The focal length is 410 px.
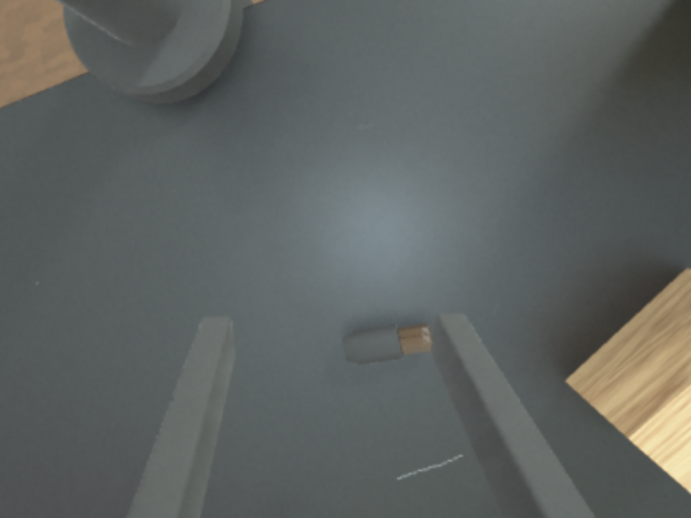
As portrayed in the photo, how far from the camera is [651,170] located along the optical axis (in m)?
0.20

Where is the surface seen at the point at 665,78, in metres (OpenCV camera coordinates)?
(0.140, -0.081, 0.193)

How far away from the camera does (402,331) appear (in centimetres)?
20.4

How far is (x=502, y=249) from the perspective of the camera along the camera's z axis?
207 millimetres

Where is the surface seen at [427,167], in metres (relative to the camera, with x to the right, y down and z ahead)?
(0.038, -0.046, 0.204)

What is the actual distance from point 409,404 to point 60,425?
205 mm

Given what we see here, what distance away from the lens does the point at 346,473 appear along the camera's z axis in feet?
0.74

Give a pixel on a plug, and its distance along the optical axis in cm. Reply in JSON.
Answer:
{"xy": [386, 342], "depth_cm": 20.1}

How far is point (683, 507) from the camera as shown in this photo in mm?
215

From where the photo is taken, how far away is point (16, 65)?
1.01 metres

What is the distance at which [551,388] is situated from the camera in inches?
8.38

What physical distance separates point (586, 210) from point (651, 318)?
0.05 metres

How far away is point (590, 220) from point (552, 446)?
0.11m

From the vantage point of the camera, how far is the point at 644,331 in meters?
0.19

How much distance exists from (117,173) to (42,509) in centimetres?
21.2
